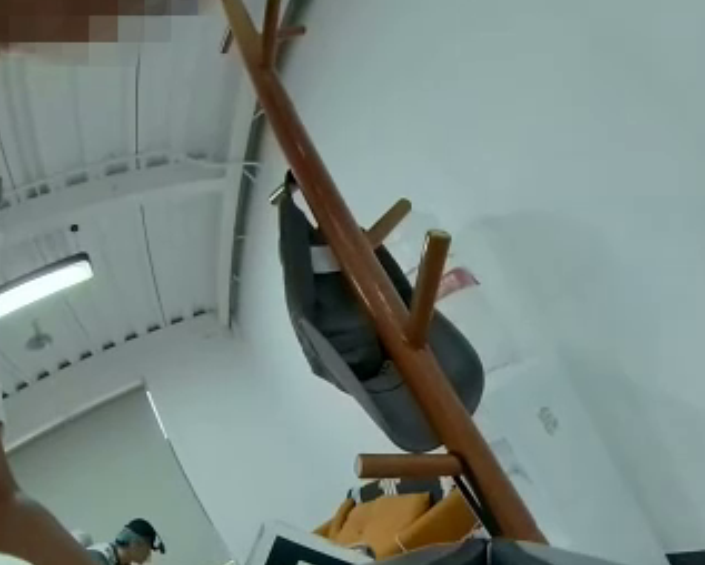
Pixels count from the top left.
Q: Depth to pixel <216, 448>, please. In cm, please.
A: The camera is 317.3 cm from pixel <216, 448>.
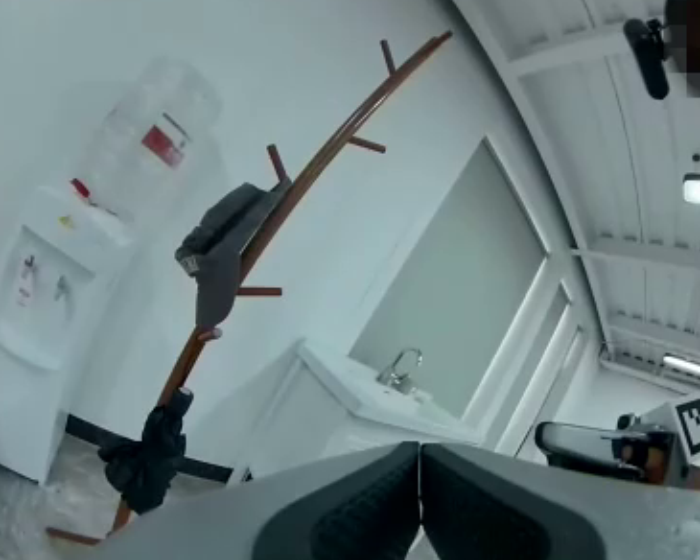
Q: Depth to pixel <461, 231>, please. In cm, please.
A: The camera is 181.5 cm from pixel <461, 231>.
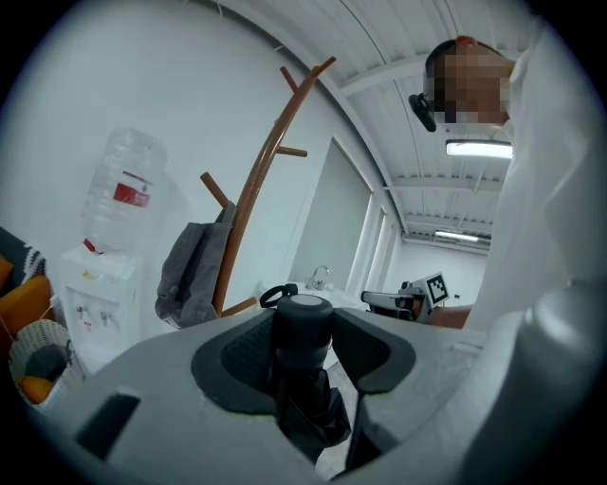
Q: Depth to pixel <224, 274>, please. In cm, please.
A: The camera is 25.0 cm from pixel <224, 274>.
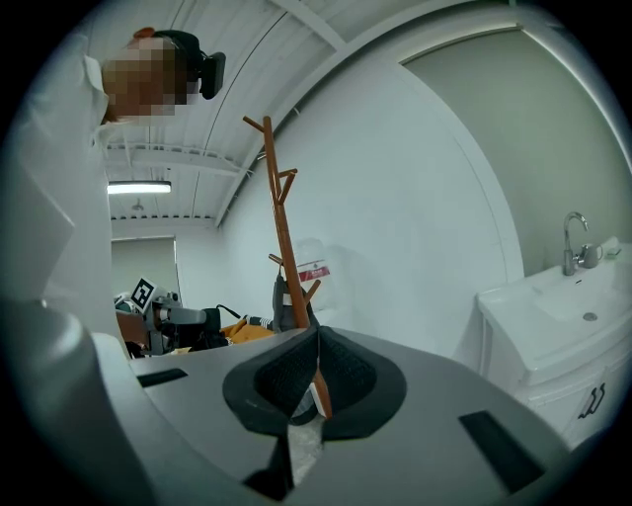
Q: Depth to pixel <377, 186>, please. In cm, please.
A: The camera is 79.5 cm from pixel <377, 186>.
